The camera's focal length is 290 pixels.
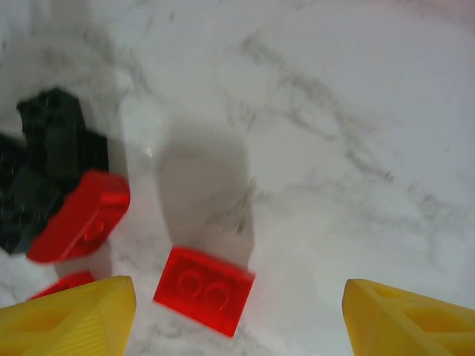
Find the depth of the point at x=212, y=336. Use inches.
6.9 inches
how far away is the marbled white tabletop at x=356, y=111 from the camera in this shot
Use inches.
6.8 inches
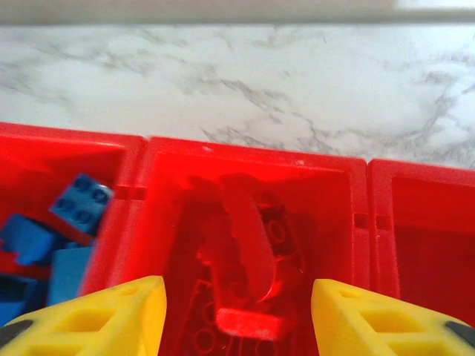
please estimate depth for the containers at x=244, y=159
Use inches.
6.1 inches
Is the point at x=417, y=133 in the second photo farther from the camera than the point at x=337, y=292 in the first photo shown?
yes
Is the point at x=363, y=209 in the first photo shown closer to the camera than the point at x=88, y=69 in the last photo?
yes
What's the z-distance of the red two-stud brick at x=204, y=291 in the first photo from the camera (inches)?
6.1 inches
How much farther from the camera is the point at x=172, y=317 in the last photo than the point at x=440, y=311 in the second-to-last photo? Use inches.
4.4 inches
